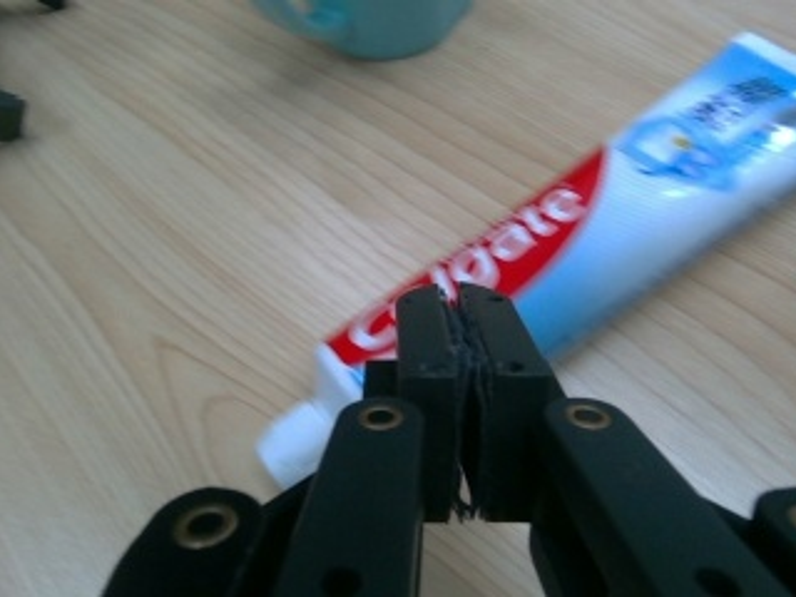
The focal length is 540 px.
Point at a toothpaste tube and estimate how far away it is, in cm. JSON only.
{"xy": [759, 125], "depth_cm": 15.8}
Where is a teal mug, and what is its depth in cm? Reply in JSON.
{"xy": [379, 31], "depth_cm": 21.0}
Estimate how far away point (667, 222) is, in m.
0.142
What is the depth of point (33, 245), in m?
0.207
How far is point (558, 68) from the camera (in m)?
0.209
